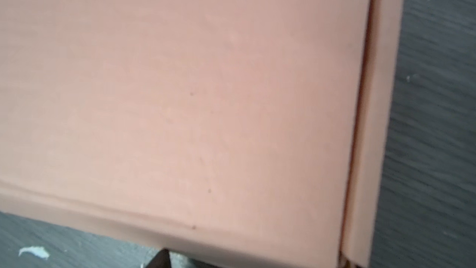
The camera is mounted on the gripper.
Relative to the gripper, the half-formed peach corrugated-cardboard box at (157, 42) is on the left.
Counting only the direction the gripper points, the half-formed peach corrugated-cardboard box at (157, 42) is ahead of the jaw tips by 0.01 metres.
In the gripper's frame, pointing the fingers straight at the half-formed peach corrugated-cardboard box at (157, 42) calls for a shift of 0.03 metres left and 0.07 metres up.
